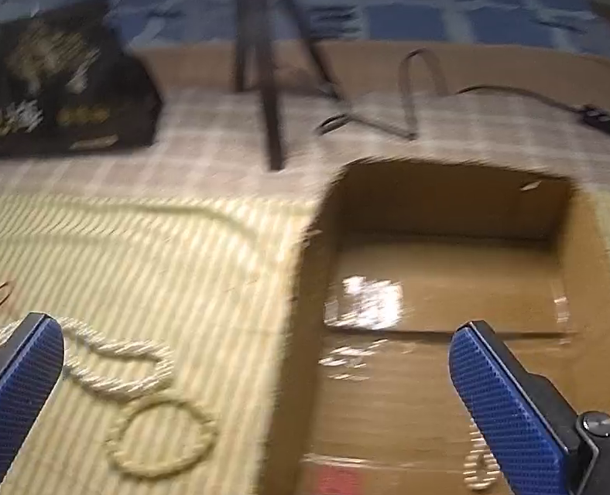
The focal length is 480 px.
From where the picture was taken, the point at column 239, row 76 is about 0.45 metres away.
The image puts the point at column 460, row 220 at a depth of 0.31 metres.
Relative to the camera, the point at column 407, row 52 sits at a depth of 0.49 metres.
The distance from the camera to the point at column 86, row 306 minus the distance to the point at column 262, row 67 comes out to -0.05 metres.
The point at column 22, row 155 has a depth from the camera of 0.42 metres.
